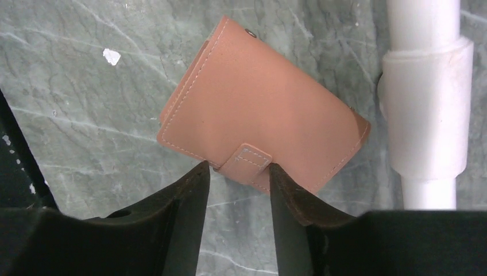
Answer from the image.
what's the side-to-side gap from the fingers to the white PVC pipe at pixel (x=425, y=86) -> right by 81 millimetres
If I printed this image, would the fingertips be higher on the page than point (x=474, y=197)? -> yes
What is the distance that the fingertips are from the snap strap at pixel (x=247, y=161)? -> 8 millimetres
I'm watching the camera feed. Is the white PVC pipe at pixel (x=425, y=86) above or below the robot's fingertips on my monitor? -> above
